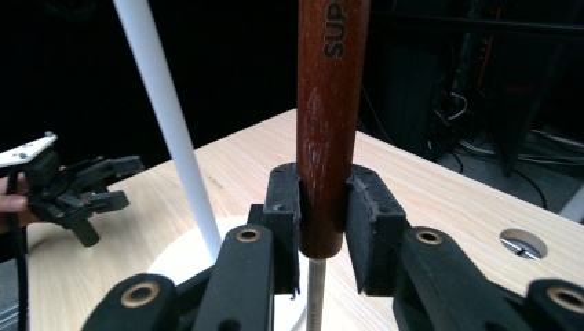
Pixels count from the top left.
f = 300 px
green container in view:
No.
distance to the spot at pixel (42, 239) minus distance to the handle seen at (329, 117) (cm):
39.3
